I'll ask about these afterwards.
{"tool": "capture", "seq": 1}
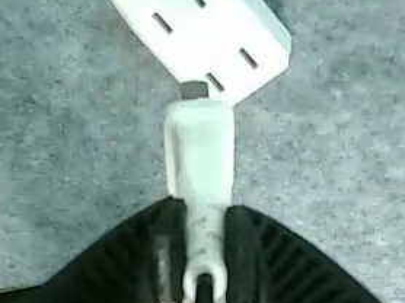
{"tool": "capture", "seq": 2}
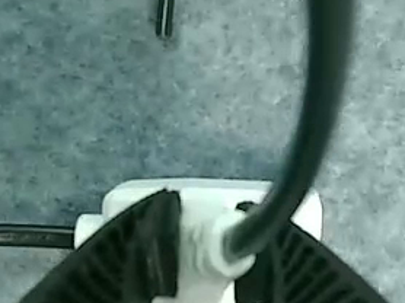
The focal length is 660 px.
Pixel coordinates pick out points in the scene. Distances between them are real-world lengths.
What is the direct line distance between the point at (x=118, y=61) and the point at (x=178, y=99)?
roughly 0.017 metres

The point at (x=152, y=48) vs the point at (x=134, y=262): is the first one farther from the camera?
Yes.

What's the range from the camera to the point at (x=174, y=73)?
It's roughly 0.159 metres from the lens.

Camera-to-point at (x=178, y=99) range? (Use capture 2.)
Depth: 0.160 metres.

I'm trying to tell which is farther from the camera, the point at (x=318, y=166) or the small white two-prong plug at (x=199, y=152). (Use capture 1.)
The point at (x=318, y=166) is the more distant one.

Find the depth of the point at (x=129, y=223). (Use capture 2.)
0.120 metres, roughly.

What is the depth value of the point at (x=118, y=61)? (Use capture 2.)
Approximately 0.159 metres.

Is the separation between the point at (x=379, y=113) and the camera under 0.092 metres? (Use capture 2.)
No.

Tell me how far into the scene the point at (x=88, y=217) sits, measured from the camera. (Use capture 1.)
The point at (x=88, y=217) sits about 0.235 metres away.

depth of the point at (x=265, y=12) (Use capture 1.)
0.178 metres.

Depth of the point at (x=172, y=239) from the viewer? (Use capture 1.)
I'd say 0.117 metres.

